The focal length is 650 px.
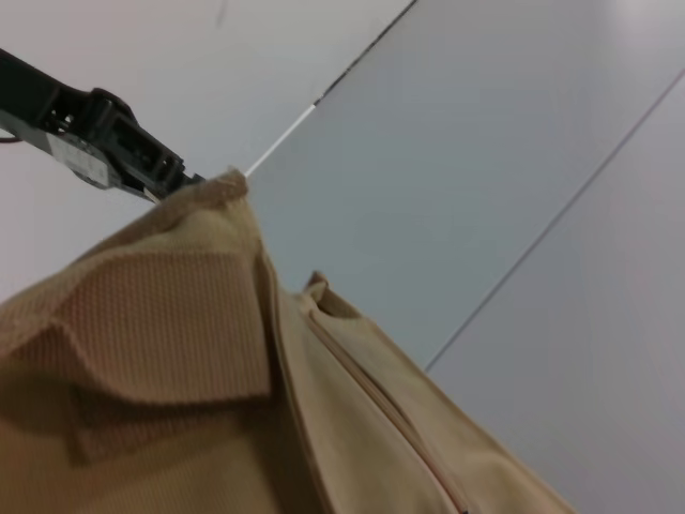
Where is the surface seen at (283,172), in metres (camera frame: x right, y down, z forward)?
(-0.084, -0.108, 0.813)

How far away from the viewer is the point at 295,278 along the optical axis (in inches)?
27.66

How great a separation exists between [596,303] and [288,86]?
1.638ft

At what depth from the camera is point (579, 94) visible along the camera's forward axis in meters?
0.657

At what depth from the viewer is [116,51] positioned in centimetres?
73.0

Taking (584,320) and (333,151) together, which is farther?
(333,151)

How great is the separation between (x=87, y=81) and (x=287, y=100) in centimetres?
24.6

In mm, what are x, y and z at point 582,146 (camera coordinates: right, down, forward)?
(222, -107, 622)

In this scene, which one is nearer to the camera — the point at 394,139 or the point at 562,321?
the point at 562,321

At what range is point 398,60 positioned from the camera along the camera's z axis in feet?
2.700

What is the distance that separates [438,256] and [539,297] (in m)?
0.113

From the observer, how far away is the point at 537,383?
1.689ft

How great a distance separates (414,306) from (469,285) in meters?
0.055

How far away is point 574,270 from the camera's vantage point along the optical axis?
1.819 feet

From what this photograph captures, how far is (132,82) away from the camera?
751 millimetres

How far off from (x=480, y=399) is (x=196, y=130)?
49.5 cm

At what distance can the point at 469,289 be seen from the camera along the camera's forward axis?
595mm

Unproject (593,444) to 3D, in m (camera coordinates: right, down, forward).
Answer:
(0.176, 0.134, 0.472)

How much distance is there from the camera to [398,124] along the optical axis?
0.760 m

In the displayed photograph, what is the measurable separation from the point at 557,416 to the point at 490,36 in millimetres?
466

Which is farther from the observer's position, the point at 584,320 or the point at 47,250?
the point at 47,250
